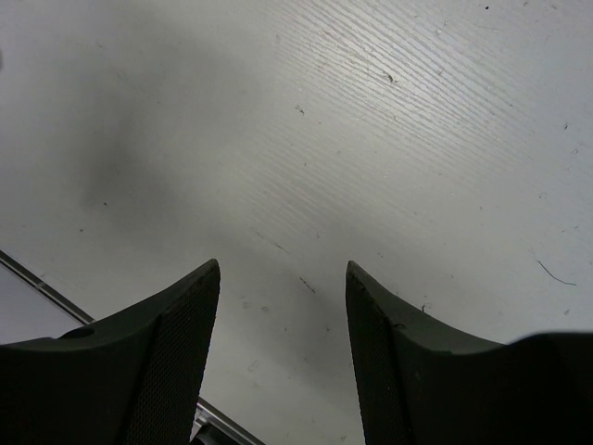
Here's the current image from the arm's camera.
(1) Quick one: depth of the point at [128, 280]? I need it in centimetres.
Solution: about 30.5 centimetres
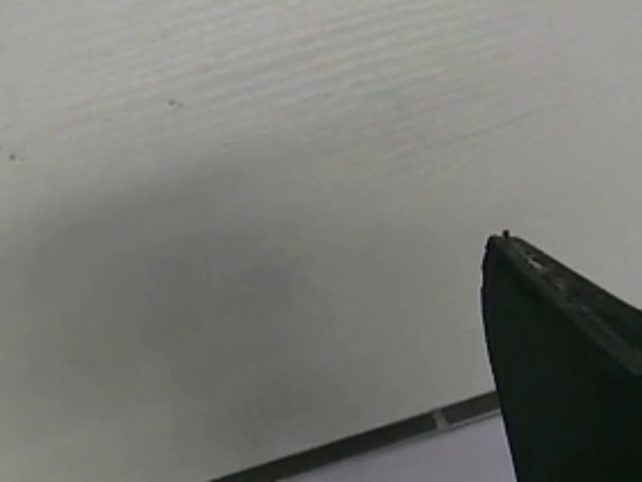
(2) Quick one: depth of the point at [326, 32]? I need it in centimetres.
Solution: about 27.7 centimetres
